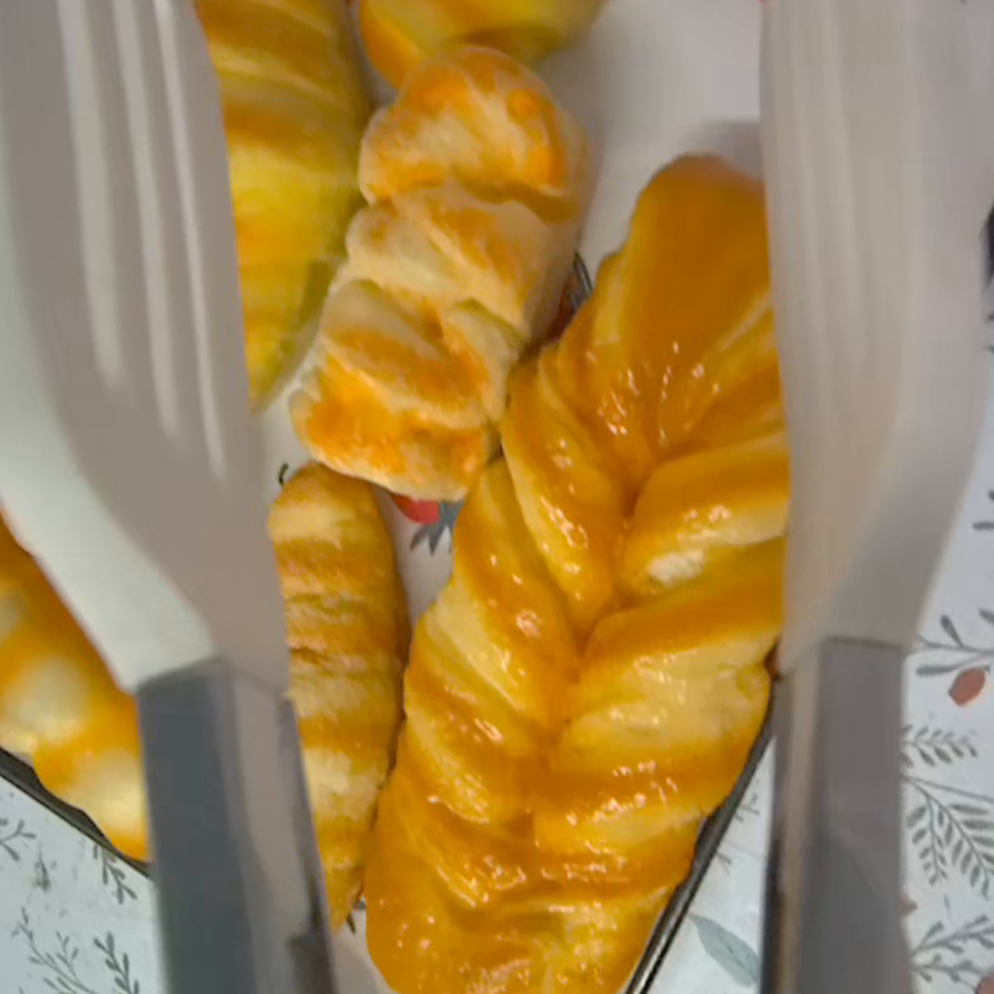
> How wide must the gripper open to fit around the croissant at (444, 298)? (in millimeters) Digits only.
57
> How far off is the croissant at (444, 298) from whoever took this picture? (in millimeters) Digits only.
257
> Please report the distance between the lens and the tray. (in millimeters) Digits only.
280
